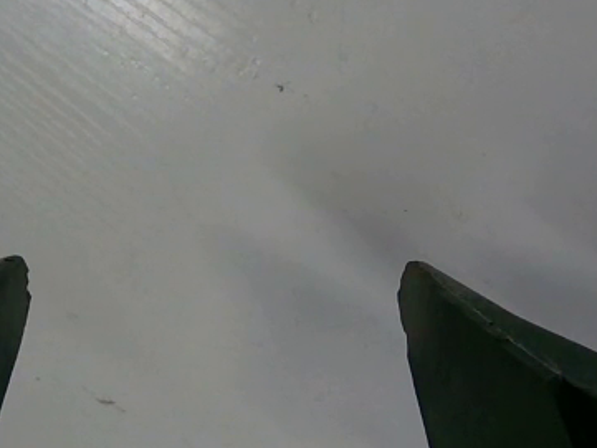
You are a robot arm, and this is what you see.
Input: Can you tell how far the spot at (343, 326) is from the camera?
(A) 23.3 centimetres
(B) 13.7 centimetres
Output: A
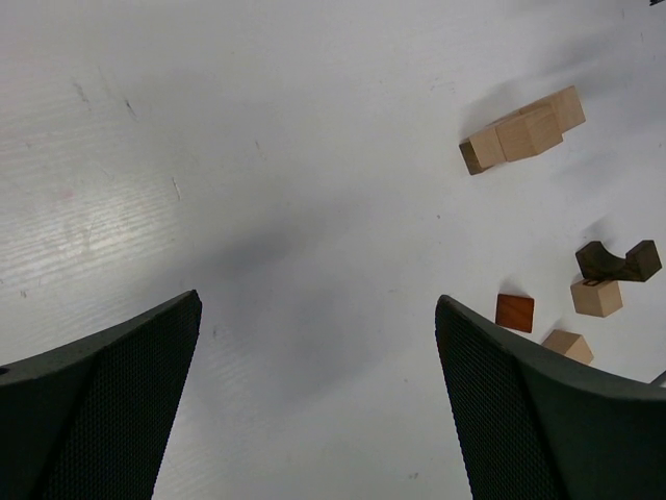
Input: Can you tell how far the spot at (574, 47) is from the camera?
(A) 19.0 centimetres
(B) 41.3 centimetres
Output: B
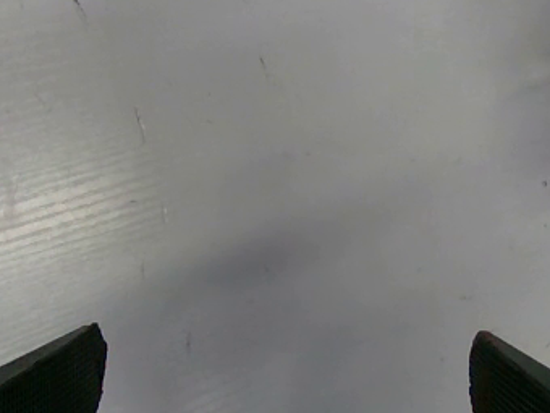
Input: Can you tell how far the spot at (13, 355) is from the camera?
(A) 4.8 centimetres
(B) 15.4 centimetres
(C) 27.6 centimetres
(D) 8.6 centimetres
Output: C
